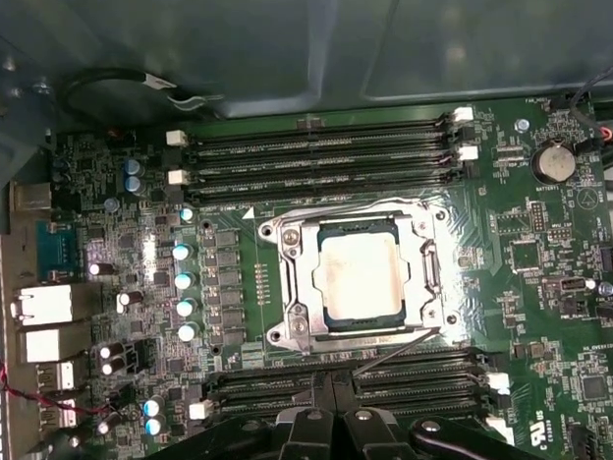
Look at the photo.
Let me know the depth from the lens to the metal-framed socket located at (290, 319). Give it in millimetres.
204 millimetres from the camera.

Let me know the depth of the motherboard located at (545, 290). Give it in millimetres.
211 millimetres from the camera.

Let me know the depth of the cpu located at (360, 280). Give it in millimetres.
202 millimetres from the camera.

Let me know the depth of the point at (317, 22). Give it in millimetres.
140 millimetres from the camera.

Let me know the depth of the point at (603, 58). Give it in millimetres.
185 millimetres from the camera.

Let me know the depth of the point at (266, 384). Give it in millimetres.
202 millimetres from the camera.

